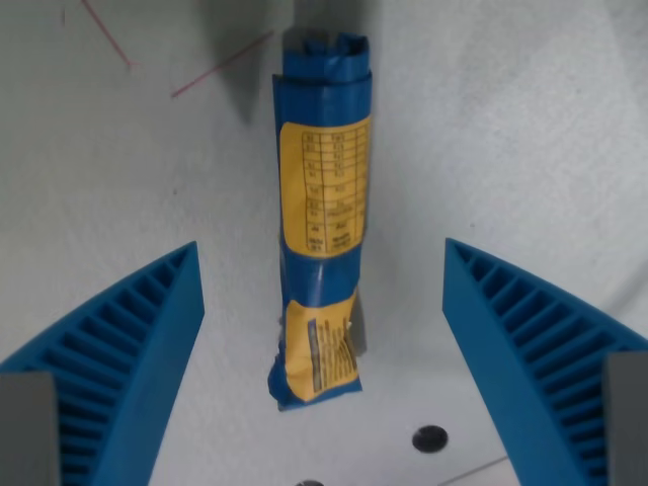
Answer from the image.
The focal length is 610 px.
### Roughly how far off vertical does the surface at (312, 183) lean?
66 deg

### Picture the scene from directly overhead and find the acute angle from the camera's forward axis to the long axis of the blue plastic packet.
2 deg

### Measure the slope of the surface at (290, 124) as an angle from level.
47 deg

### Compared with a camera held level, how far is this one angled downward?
64 deg

